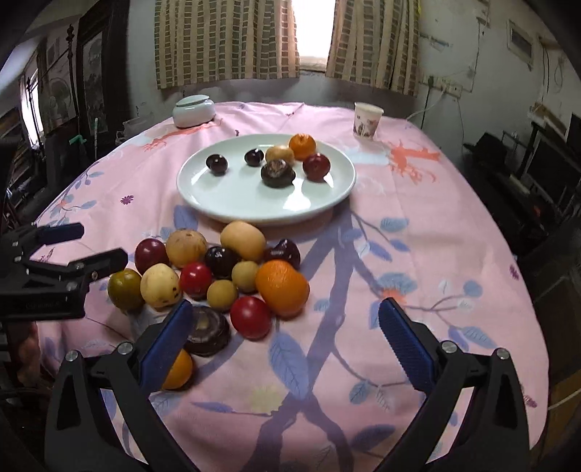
the dark wrinkled passion fruit at (278, 174) to the white plate at (225, 203) straight line - 8 centimeters
the paper cup at (367, 120) compared to the dark wrinkled passion fruit at (278, 174), nearer - the dark wrinkled passion fruit
camera depth of the lidded pale green jar at (193, 110) - 54 centimeters
the white plate at (225, 203) observed depth - 28 centimeters
distance from camera to point (167, 216) - 27 centimeters
